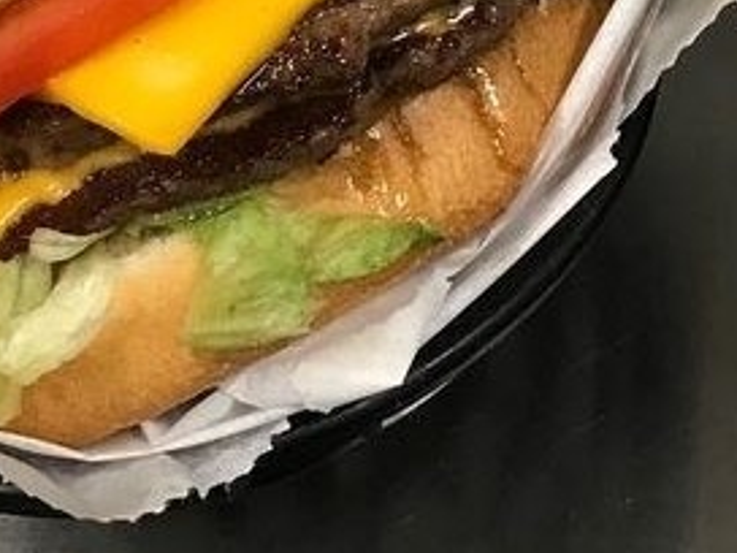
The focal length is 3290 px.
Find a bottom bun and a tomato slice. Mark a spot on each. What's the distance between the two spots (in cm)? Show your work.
Bottom bun: pixel (364, 174), depth: about 40.6 cm
Tomato slice: pixel (71, 17), depth: about 38.8 cm
Offset across the image: about 4.1 cm
Depth offset = 40.6 - 38.8 = 1.8 cm
Distance = sqrt(offset across the image^2 + depth offset^2) = sqrt(4.1^2 + 1.8^2) = 4.5 cm
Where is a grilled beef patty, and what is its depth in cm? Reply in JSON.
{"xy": [345, 47], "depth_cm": 39.4}
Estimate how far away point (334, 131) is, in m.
0.400
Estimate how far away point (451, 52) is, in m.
0.405
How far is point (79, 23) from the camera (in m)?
0.388
